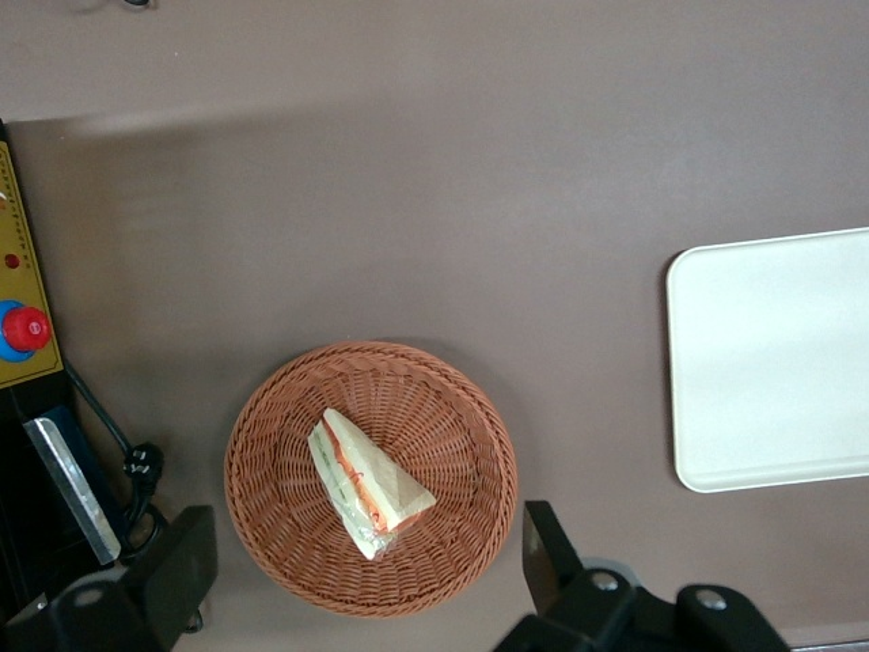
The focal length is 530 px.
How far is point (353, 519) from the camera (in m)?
0.469
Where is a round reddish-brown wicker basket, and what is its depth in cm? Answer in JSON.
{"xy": [270, 448], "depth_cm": 55.6}
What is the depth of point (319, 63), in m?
0.517
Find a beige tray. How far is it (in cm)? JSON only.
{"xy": [774, 353], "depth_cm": 54.9}
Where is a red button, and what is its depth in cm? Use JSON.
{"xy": [26, 334], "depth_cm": 48.3}
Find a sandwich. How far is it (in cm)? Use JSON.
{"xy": [365, 484], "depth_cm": 47.8}
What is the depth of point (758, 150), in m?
0.522
